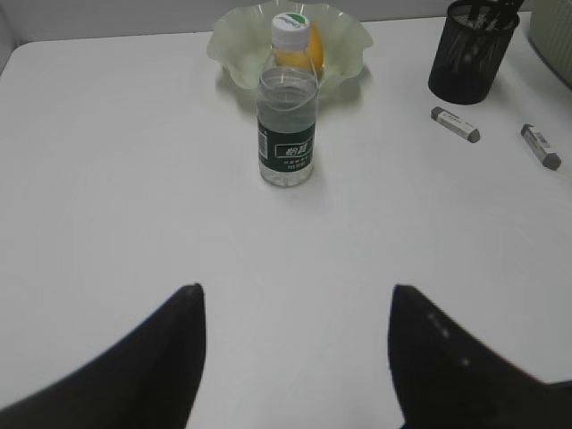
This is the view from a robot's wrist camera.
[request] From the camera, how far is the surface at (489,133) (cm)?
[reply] That's 52.9 cm.
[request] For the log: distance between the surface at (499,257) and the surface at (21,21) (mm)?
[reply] I get 686 mm.
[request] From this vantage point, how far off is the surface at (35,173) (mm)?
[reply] 477 mm from the camera.
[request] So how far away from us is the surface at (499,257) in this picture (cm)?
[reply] 41.3 cm or so.
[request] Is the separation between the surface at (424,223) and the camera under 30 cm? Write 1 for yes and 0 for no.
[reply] 0
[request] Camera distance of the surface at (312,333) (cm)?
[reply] Estimated at 36.1 cm.
